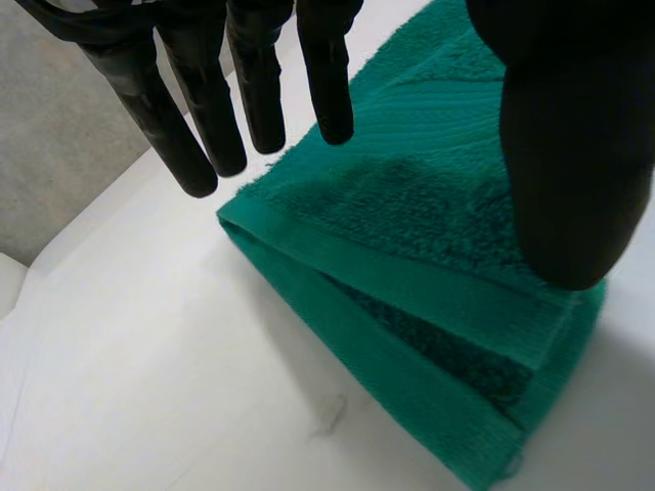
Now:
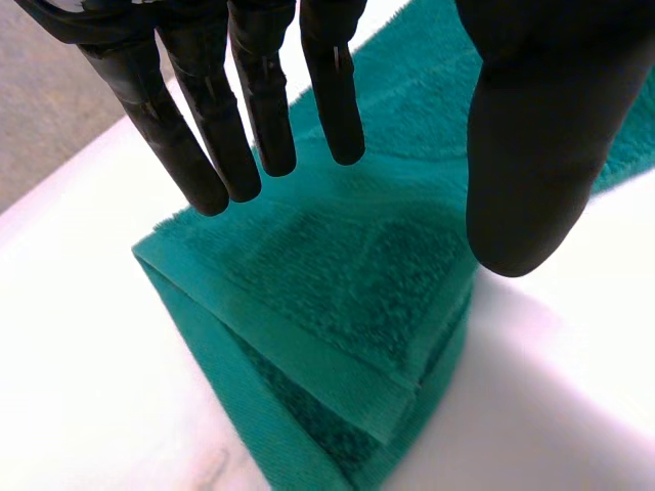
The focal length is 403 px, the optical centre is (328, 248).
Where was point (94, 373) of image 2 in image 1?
[187, 335]
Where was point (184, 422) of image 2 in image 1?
[288, 371]
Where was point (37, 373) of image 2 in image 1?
[130, 340]
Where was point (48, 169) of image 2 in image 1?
[122, 166]
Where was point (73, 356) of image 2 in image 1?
[163, 321]
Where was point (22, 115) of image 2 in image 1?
[98, 115]
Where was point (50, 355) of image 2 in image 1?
[141, 323]
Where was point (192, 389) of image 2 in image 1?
[293, 339]
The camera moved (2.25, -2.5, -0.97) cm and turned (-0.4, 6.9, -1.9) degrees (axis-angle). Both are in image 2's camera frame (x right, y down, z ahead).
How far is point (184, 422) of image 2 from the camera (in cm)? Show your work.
Match in image 1: (288, 371)
Lens distortion: small
Without the rotation = (288, 371) rotated by (0.4, -6.9, 1.9) degrees = (234, 368)
Shift in y = 368 − 422 = -54 px
Pixels from centre = 368 − 248 = 120 px
Depth = (focal length × move down − pixels from centre × move ahead) ÷ shift = (403 × (-2.5) − 120 × (-0.97)) ÷ (-54) = (-1007.5 − (-116.4)) ÷ (-54) = -891.1 ÷ (-54) = 16.5 cm
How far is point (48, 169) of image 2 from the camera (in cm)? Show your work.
Match in image 1: (122, 166)
Lens distortion: small
Without the rotation = (122, 166) rotated by (0.4, -6.9, 1.9) degrees = (59, 149)
Shift in y = 149 − 169 = -20 px
Pixels from centre = 149 − 248 = -99 px
Depth = (focal length × move down − pixels from centre × move ahead) ÷ shift = (403 × (-2.5) − (-99) × (-0.97)) ÷ (-20) = (-1007.5 − 96.03) ÷ (-20) = -1103.53 ÷ (-20) = 55.2 cm
